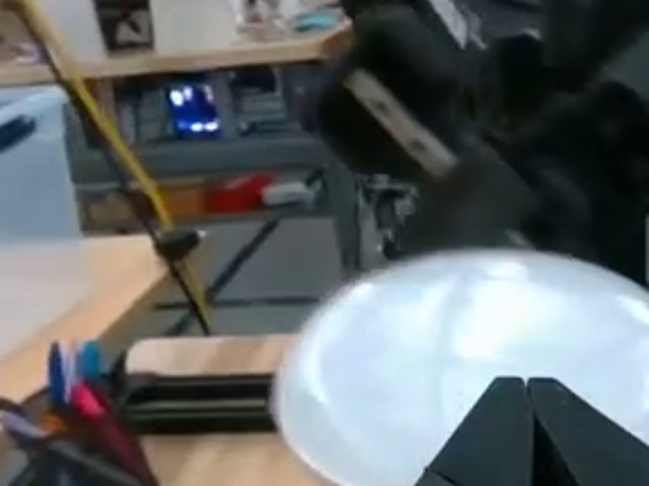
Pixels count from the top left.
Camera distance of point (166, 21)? About 204.9 centimeters.
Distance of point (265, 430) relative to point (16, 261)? About 37.1 centimeters.
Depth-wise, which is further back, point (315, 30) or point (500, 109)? Point (315, 30).
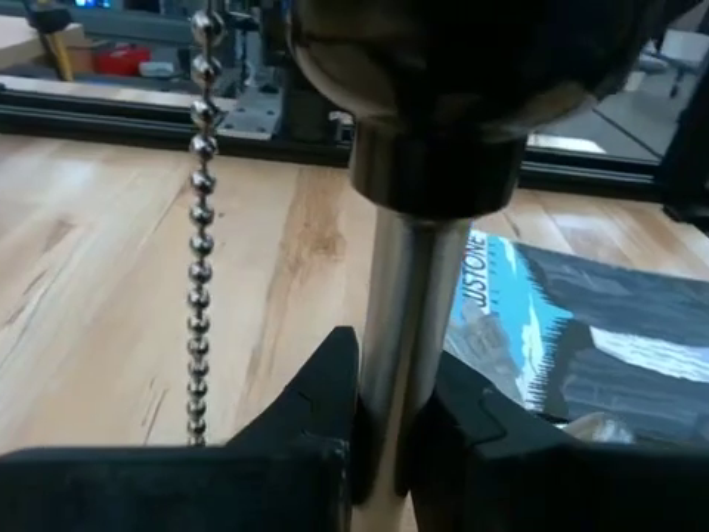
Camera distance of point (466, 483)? About 6.1 centimeters.
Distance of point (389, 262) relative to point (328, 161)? About 39.7 centimeters.
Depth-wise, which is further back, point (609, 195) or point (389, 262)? Point (609, 195).
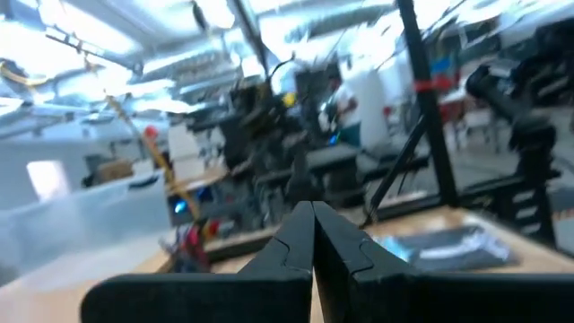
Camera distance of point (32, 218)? About 77.8 centimeters.
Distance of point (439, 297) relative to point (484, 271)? About 54.4 centimeters.
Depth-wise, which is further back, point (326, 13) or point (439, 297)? Point (326, 13).
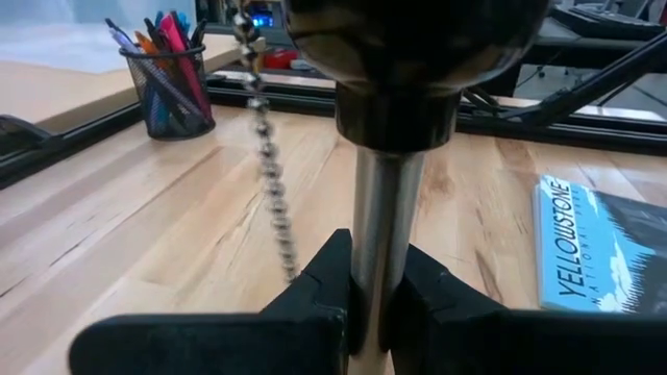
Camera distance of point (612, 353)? About 3.6 centimeters.
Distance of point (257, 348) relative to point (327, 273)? About 3.9 centimeters.
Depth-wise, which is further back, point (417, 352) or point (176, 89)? Point (176, 89).
